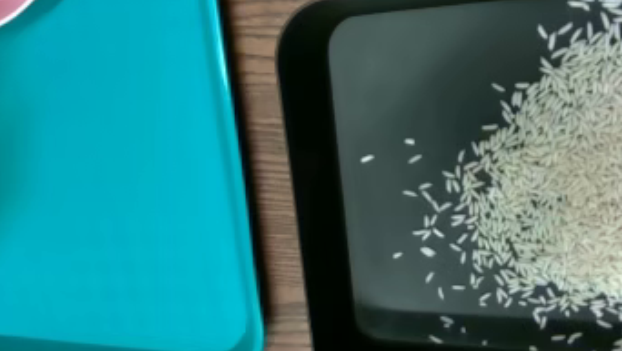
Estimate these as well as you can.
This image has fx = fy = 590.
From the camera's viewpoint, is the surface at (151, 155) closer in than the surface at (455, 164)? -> no
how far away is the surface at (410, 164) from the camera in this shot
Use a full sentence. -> The surface at (410, 164) appears at a camera distance of 27.7 cm.
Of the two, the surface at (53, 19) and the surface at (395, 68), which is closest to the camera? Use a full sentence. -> Of the surface at (53, 19) and the surface at (395, 68), the shallower in depth is the surface at (395, 68).
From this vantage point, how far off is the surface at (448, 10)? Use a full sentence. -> The surface at (448, 10) has a depth from the camera of 25.1 cm.
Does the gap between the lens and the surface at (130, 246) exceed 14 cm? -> yes
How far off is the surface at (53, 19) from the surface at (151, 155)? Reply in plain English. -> Straight-line distance, the surface at (151, 155) to the surface at (53, 19): 8.9 cm.
